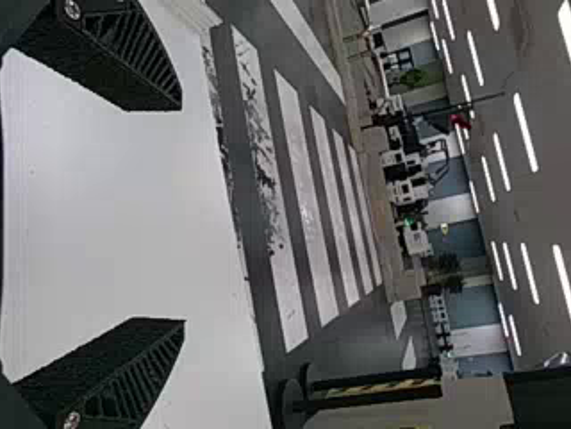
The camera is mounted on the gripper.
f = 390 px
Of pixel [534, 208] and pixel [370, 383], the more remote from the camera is pixel [534, 208].
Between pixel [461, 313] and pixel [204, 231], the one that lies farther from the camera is pixel [461, 313].
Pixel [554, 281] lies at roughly 5.89 metres from the camera.
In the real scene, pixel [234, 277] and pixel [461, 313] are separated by 15.21 metres, point to point.
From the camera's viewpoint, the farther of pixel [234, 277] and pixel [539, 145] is pixel [539, 145].
